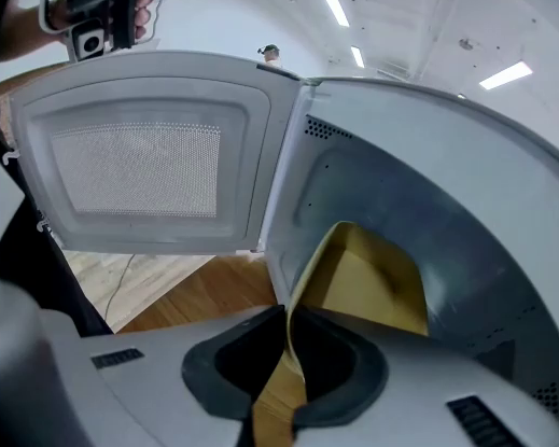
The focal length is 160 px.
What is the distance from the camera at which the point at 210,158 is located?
0.150 metres

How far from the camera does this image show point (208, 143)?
0.138 meters

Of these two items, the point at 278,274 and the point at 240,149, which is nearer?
the point at 240,149

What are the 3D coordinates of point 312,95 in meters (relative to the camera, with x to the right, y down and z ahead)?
(0.028, -0.116, 0.123)

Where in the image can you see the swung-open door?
(144, 157)

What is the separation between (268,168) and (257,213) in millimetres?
64

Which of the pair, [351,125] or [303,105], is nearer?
[351,125]

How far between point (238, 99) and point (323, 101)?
0.071 meters

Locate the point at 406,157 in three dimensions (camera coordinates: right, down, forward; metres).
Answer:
(0.058, -0.031, 0.060)

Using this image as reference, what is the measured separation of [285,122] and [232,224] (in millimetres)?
141

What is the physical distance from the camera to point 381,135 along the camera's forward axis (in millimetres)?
71

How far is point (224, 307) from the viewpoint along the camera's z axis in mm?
202

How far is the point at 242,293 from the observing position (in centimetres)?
22.2

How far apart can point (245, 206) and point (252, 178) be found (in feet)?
0.129

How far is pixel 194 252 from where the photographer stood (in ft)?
0.735

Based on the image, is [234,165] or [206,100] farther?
[234,165]

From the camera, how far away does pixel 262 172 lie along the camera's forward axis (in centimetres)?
17.6

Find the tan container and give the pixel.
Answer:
(364, 280)

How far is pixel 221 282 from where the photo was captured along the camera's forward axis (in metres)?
0.226
